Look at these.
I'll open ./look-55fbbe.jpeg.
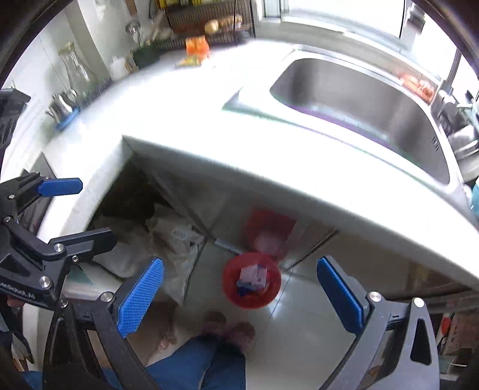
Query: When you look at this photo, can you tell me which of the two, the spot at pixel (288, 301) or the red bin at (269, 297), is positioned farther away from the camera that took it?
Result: The spot at pixel (288, 301).
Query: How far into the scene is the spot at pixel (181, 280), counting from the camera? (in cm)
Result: Approx. 72.6 centimeters.
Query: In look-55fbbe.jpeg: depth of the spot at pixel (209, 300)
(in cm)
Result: Approx. 83.1 centimeters.
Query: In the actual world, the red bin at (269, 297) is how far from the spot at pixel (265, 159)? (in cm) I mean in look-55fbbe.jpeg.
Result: Approx. 62.5 centimeters.
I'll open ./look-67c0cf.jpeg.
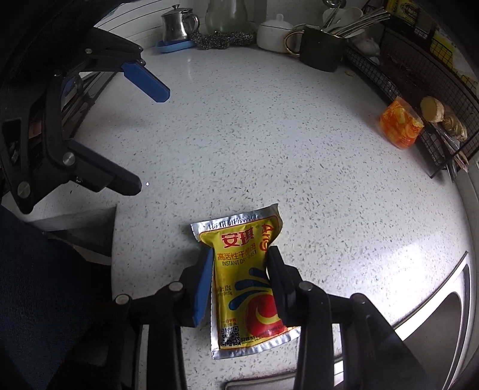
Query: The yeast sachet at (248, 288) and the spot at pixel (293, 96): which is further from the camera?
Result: The spot at pixel (293, 96).
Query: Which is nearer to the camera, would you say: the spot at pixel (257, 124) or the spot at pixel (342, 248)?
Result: The spot at pixel (342, 248).
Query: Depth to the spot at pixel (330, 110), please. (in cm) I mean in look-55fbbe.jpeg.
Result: Approx. 45.5 centimeters.
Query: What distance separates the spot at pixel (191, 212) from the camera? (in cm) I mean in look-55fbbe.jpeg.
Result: Approx. 56.3 centimeters.
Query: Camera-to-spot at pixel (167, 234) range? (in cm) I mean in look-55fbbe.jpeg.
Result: Approx. 64.3 centimeters.
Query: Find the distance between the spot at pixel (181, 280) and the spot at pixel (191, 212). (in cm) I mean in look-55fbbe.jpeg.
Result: Approx. 37.0 centimeters.
